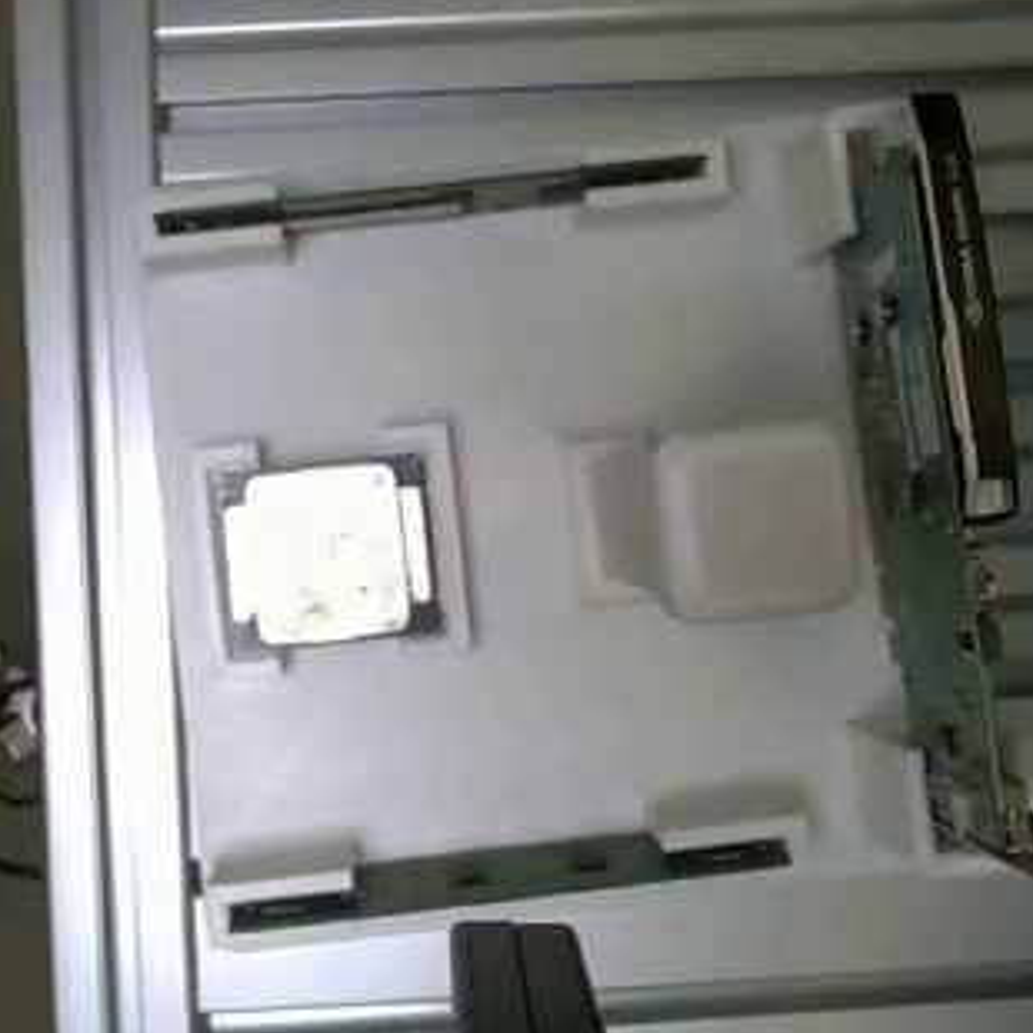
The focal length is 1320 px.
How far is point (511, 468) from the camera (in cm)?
33.6
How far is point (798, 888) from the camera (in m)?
0.340
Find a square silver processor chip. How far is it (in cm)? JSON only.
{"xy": [328, 561], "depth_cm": 32.3}
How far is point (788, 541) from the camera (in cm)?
19.5
